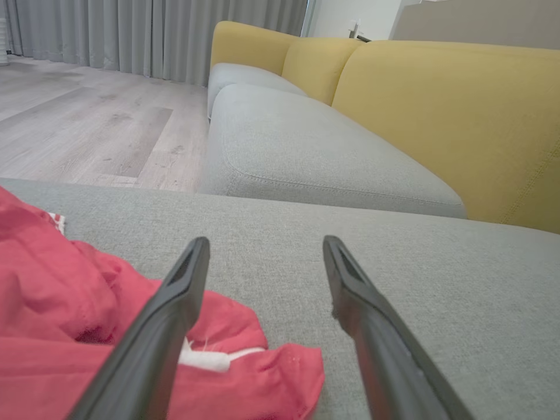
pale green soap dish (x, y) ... Not in frame.
pixel of the yellow backrest ... [475, 129]
the surface at [236, 147] depth value (cm) ... 57.4
